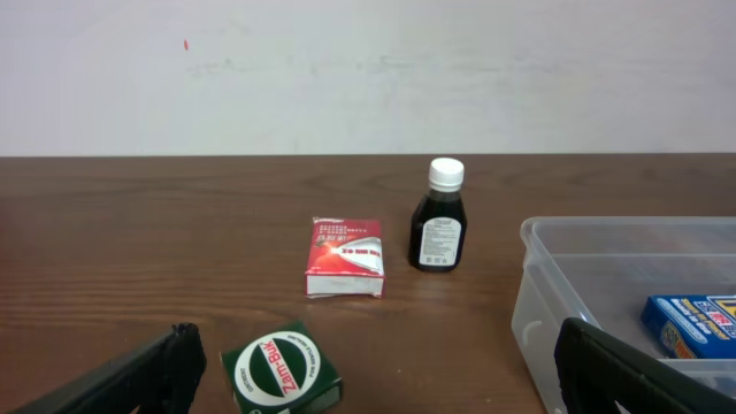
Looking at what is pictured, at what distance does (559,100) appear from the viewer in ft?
1.956

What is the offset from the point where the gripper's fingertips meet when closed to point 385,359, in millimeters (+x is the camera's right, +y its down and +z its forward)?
(12, 82, 190)

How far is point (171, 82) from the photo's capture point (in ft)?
1.742

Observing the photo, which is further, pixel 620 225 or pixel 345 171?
pixel 345 171

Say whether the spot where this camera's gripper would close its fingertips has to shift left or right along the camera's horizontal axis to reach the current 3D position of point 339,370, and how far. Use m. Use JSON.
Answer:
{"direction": "left", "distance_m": 0.022}

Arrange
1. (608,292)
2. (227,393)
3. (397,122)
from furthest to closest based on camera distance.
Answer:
(397,122), (608,292), (227,393)

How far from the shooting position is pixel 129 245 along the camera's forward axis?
39.2 cm

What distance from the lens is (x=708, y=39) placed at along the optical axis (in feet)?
1.854

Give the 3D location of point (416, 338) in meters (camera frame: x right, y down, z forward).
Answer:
(0.037, 0.106, 0.302)

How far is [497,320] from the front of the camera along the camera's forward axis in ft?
1.058

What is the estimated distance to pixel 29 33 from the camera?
1.592 feet

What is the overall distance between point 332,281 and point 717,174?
0.673 meters

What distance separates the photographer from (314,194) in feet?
1.632

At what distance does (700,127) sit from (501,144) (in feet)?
1.162

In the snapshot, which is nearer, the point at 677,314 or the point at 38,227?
the point at 677,314

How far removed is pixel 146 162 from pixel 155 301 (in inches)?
12.70

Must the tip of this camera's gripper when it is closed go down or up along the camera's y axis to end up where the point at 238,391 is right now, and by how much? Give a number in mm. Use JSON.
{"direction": "down", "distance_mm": 80}

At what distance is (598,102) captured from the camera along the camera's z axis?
23.75 inches

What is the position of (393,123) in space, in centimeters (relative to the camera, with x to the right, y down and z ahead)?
(3.6, -13.3, 59.1)

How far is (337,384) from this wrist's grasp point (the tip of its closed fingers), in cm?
16.8

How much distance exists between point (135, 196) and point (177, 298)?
0.220 metres

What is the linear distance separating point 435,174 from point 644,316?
213 mm

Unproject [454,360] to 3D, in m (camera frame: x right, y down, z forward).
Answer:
(0.065, 0.118, 0.287)

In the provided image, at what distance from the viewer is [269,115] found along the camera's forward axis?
1.861 ft

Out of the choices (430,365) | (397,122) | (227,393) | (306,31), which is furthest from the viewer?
(397,122)

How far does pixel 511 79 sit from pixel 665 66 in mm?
249

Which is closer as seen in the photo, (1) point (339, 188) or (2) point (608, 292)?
(2) point (608, 292)
